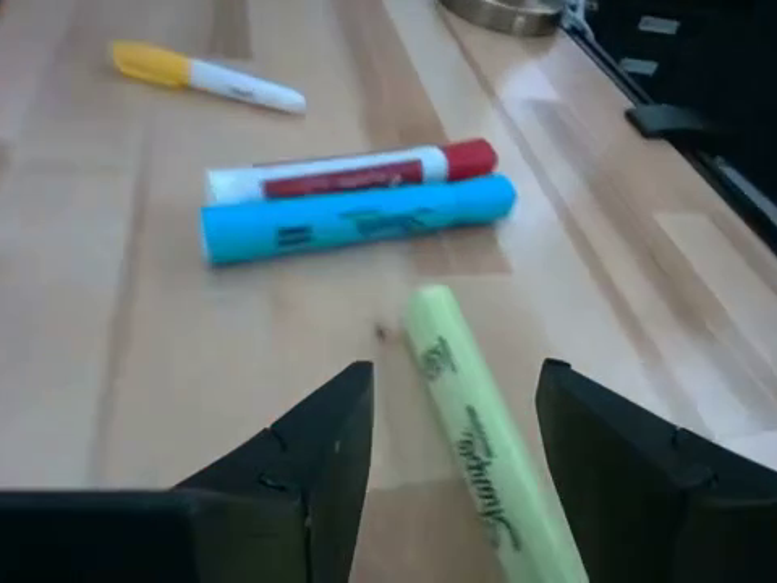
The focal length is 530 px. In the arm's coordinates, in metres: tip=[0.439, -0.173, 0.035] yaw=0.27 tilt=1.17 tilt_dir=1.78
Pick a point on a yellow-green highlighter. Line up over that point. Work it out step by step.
Yellow-green highlighter: pixel (468, 429)
Going straight down, the gripper lands at: (427, 479)
Offset right in the image ≈ 0.008 m
Offset up in the image ≈ 0.007 m
Image right, in the arm's axes = (cos(yaw), sin(yaw)) = (cos(0.27), sin(0.27)) = (0.964, 0.267)
Image up, in the arm's axes = (-sin(yaw), cos(yaw)) = (-0.267, 0.964)
Move = offset right × image right + offset up × image up = 0.008 × (0.964, 0.267) + 0.007 × (-0.267, 0.964) = (0.006, 0.009) m
Goal = tip + move = (0.439, -0.173) + (0.006, 0.009) = (0.445, -0.164) m
Distance to move = √(0.006² + 0.009²) = 0.011 m
Lined up before moving (within 0.02 m)? 0.011 < 0.02, so yes
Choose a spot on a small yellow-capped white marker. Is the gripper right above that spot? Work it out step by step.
Small yellow-capped white marker: pixel (208, 72)
Going straight down, the gripper lands at: (427, 479)
Offset right in the image ≈ -0.101 m
Offset up in the image ≈ 0.169 m
Image right, in the arm's axes = (cos(yaw), sin(yaw)) = (cos(0.27), sin(0.27)) = (0.964, 0.267)
Image up, in the arm's axes = (-sin(yaw), cos(yaw)) = (-0.267, 0.964)
Move = offset right × image right + offset up × image up = -0.101 × (0.964, 0.267) + 0.169 × (-0.267, 0.964) = (-0.142, 0.136) m
Goal = tip + move = (0.439, -0.173) + (-0.142, 0.136) = (0.297, -0.037) m
Distance to move = √((-0.142)² + 0.136²) = 0.197 m
Lined up (within 0.02 m)? 0.197 ≥ 0.02, so no
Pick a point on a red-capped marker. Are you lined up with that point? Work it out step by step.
Red-capped marker: pixel (352, 170)
Going straight down, the gripper lands at: (427, 479)
Offset right in the image ≈ -0.030 m
Offset up in the image ≈ 0.105 m
Image right, in the arm's axes = (cos(yaw), sin(yaw)) = (cos(0.27), sin(0.27)) = (0.964, 0.267)
Image up, in the arm's axes = (-sin(yaw), cos(yaw)) = (-0.267, 0.964)
Move = offset right × image right + offset up × image up = -0.030 × (0.964, 0.267) + 0.105 × (-0.267, 0.964) = (-0.057, 0.093) m
Goal = tip + move = (0.439, -0.173) + (-0.057, 0.093) = (0.382, -0.080) m
Distance to move = √((-0.057)² + 0.093²) = 0.109 m
Lined up (within 0.02 m)? 0.109 ≥ 0.02, so no
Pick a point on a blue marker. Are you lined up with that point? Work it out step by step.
Blue marker: pixel (360, 219)
Going straight down, the gripper lands at: (427, 479)
Offset right in the image ≈ -0.026 m
Offset up in the image ≈ 0.084 m
Image right, in the arm's axes = (cos(yaw), sin(yaw)) = (cos(0.27), sin(0.27)) = (0.964, 0.267)
Image up, in the arm's axes = (-sin(yaw), cos(yaw)) = (-0.267, 0.964)
Move = offset right × image right + offset up × image up = -0.026 × (0.964, 0.267) + 0.084 × (-0.267, 0.964) = (-0.047, 0.074) m
Goal = tip + move = (0.439, -0.173) + (-0.047, 0.074) = (0.392, -0.099) m
Distance to move = √((-0.047)² + 0.074²) = 0.088 m
Lined up (within 0.02 m)? 0.088 ≥ 0.02, so no
